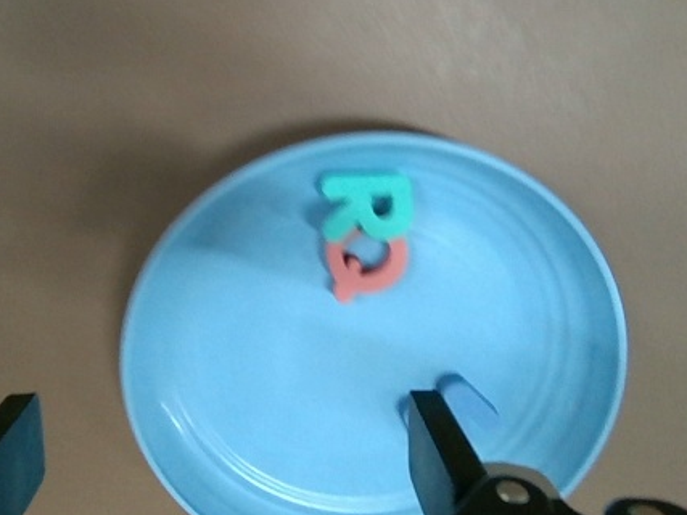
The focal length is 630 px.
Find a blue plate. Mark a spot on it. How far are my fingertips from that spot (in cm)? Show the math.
Where the fingertips would meet: at (226, 399), depth: about 16.4 cm
Blue plate: at (522, 269), depth: about 24.1 cm
Forward = object depth - fingertip depth = 24.1 - 16.4 = 7.7 cm
Right of the fingertips: about 11.0 cm
Down from the fingertips: about -2.2 cm
Total distance = sqrt(forward^2 + right^2 + down^2) = sqrt(7.7^2 + 11.0^2 + (-2.2)^2) = 13.6 cm
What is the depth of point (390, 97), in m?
0.236
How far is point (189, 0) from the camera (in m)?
0.228
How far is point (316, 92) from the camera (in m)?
0.236
